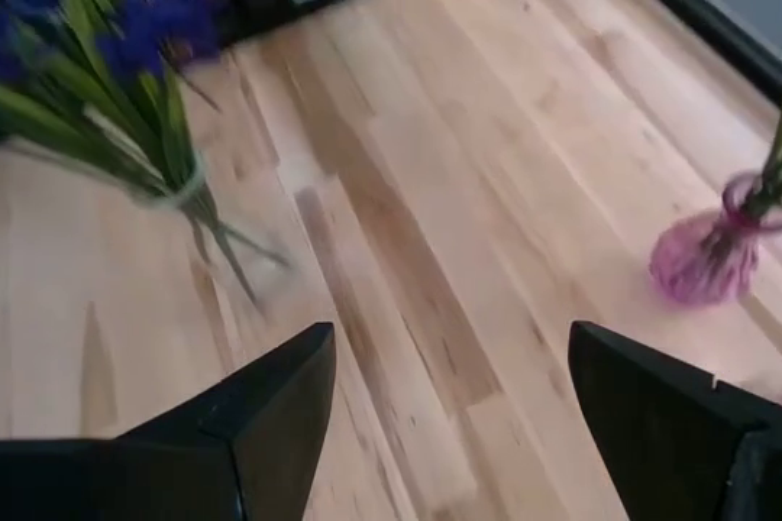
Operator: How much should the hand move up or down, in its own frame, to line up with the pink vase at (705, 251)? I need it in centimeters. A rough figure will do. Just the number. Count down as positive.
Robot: 4
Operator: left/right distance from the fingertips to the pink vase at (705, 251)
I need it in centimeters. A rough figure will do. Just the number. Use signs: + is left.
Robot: -17
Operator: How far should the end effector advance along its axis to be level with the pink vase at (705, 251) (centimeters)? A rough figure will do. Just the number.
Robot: 17
